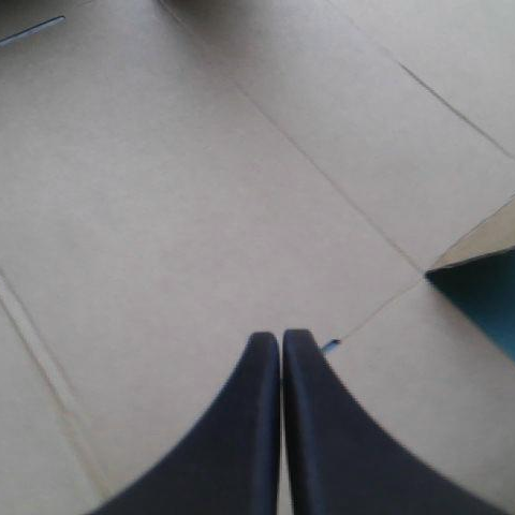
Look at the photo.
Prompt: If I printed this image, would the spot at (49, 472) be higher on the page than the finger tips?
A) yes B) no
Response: B)

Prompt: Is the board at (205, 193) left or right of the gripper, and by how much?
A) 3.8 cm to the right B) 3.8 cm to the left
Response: B)

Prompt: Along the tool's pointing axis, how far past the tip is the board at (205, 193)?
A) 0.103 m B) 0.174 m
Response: B)

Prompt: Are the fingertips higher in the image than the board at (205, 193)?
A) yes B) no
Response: B)

